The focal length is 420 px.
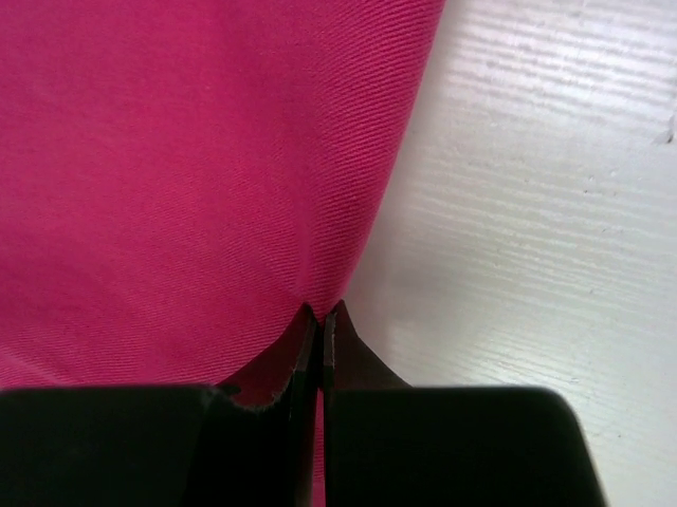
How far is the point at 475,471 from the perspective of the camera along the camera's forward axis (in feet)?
0.096

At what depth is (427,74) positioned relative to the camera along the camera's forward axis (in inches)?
6.44

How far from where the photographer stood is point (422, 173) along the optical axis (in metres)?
0.172

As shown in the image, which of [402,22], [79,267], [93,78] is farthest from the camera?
[79,267]

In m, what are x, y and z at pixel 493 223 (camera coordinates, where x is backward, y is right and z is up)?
(-0.168, 0.062, 0.013)

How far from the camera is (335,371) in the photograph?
84mm

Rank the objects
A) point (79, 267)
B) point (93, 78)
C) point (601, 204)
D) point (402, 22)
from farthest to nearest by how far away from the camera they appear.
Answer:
point (79, 267) > point (93, 78) > point (601, 204) > point (402, 22)

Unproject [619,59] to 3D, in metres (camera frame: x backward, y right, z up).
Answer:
(-0.147, 0.099, 0.070)

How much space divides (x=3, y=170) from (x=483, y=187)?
0.224 metres

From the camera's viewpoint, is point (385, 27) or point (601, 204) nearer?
point (385, 27)

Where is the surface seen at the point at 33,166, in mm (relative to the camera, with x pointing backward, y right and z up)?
(-197, -147, 43)

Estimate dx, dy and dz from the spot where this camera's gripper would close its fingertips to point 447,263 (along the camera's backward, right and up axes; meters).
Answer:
(-0.027, 0.050, 0.016)

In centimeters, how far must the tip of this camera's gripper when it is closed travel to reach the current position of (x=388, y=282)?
4.5

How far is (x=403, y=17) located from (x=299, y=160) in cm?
5.9

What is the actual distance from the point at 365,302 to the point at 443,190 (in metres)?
0.060

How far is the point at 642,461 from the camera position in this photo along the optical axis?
172mm

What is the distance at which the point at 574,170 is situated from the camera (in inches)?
6.19

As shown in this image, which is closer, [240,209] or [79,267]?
[240,209]

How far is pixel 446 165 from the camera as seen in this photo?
0.169m

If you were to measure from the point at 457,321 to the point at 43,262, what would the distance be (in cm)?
20.2

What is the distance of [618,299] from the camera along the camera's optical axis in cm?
16.2

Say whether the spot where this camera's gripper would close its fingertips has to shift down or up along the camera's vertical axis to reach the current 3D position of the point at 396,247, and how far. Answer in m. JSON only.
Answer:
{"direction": "up", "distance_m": 0.023}

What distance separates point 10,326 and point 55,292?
35mm

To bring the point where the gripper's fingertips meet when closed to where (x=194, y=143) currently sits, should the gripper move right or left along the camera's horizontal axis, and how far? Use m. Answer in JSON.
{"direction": "left", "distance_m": 0.057}

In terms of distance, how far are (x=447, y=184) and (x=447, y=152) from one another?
0.041 feet

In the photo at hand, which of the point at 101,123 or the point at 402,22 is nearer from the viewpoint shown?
the point at 402,22

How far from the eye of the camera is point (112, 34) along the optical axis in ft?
0.577
